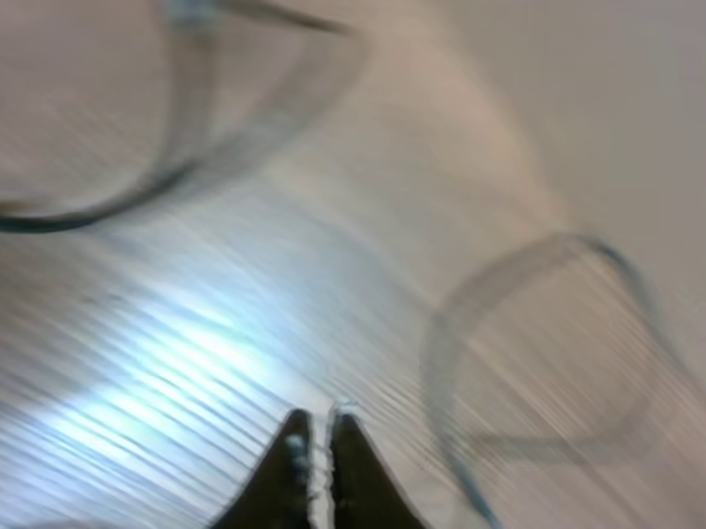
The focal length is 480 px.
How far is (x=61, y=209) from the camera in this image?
20.0cm

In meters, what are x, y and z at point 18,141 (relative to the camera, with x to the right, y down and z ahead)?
(-0.140, -0.051, 0.191)

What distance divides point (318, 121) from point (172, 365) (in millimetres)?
154

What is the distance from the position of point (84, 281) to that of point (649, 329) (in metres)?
0.48

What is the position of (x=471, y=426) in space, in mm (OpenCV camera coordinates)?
(82, 113, 335)

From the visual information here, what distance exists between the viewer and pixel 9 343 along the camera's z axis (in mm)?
188

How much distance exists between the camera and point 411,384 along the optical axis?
1.003ft

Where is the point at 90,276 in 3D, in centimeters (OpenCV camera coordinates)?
(-11.7, 0.6, 20.5)

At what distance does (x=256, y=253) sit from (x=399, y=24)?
17.7 centimetres

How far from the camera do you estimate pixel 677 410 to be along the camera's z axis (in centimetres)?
49.9

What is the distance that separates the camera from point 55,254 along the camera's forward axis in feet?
0.65

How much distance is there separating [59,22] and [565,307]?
1.265ft

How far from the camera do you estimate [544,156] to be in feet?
1.26

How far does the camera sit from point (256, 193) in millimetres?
250

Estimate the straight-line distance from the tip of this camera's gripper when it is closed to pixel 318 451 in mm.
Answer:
187

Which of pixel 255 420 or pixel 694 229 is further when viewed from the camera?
pixel 694 229

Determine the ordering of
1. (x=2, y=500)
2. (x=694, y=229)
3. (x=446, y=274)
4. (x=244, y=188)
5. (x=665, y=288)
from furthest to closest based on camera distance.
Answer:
(x=665, y=288) > (x=694, y=229) > (x=446, y=274) > (x=244, y=188) > (x=2, y=500)

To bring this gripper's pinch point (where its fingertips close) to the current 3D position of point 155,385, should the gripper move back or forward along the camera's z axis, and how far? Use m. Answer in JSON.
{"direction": "forward", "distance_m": 0.124}

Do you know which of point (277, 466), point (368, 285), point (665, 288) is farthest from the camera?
point (665, 288)

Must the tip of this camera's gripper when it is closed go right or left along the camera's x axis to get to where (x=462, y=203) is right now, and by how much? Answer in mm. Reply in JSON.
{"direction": "right", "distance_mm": 81}

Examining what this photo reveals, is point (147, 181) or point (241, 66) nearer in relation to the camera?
point (147, 181)

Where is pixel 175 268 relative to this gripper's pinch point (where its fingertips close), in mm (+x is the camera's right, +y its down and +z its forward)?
(-79, -32, 131)

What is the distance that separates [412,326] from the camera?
0.31 metres

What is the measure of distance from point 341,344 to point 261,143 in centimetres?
12.1

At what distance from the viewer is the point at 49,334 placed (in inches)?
7.73

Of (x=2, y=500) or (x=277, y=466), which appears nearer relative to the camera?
(x=277, y=466)

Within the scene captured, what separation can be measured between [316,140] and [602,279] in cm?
29.6
